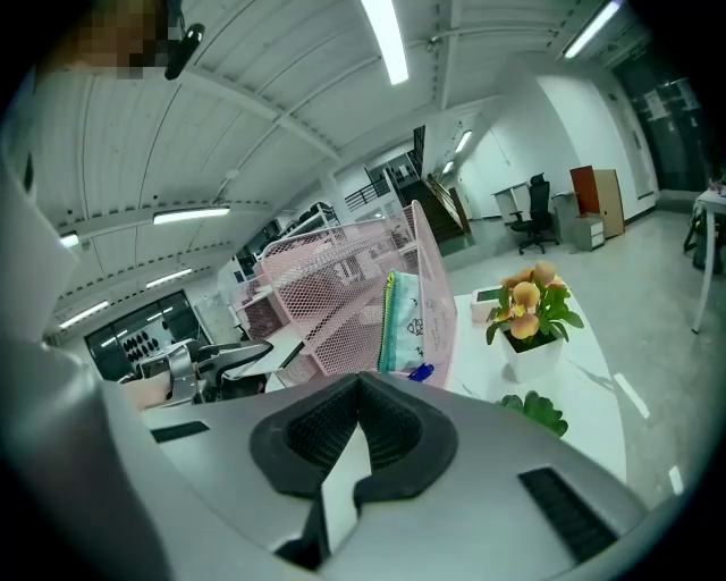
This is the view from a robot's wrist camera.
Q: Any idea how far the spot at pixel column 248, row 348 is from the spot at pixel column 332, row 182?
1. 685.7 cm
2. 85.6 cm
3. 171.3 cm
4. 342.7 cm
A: 4
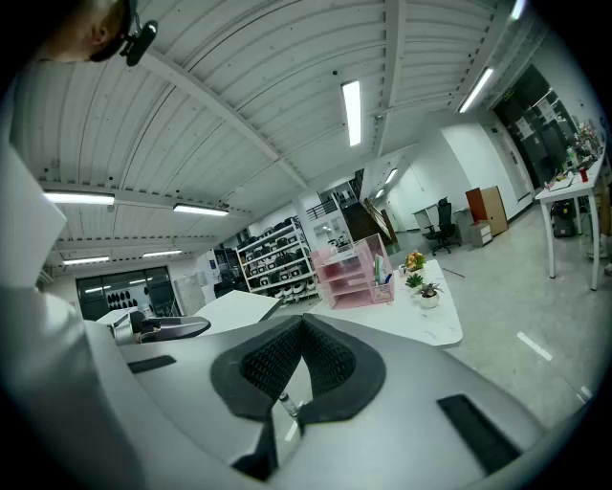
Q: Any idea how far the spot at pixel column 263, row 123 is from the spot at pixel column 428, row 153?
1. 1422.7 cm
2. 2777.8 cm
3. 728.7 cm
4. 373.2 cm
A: 4
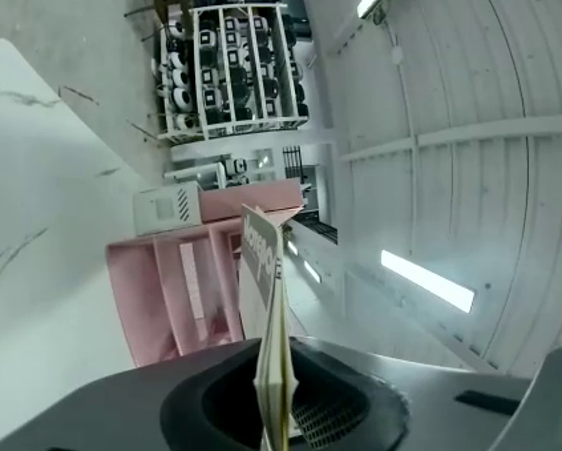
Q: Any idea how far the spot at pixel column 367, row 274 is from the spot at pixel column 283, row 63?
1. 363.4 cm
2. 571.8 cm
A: 1
